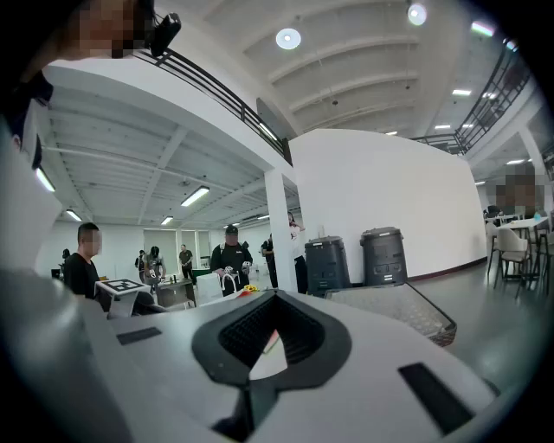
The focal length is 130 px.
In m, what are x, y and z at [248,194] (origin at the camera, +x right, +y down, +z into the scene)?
(-0.694, -0.755, 3.029)

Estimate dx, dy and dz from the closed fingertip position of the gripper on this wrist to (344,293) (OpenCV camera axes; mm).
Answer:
(485, 426, 693)

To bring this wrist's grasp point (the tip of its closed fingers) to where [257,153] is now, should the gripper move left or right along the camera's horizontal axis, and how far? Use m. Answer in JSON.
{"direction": "left", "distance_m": 0.261}

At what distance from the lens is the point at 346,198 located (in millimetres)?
2263

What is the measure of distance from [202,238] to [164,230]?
1.526m

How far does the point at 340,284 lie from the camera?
5.129ft

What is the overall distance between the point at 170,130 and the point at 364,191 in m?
3.069

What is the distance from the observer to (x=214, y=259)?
153.0 cm

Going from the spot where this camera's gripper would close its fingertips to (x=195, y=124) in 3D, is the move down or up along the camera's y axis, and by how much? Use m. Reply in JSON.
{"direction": "up", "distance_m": 1.057}

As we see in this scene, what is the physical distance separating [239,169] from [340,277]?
2429mm

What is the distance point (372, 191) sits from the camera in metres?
2.032

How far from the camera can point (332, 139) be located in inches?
94.78

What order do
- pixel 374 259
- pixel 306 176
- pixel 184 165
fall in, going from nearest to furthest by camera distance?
pixel 374 259
pixel 184 165
pixel 306 176

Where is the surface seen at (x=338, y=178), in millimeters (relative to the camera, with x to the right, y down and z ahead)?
(1215, -927, 2342)

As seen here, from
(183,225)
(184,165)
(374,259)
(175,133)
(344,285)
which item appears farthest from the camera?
(183,225)

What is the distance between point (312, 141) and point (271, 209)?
2007mm

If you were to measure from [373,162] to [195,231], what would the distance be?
19.921 feet

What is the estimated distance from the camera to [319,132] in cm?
255.2

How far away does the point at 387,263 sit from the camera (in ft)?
4.286

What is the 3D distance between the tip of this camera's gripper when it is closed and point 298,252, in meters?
2.134

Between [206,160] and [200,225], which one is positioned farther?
[200,225]

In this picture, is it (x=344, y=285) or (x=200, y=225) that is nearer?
(x=344, y=285)

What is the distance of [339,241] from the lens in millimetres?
1696

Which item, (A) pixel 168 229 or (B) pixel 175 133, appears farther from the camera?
(A) pixel 168 229

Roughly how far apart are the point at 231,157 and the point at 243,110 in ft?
2.816

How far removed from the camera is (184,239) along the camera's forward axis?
14.648 feet

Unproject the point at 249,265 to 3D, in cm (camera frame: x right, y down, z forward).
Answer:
(-36.5, 52.8, 168.6)
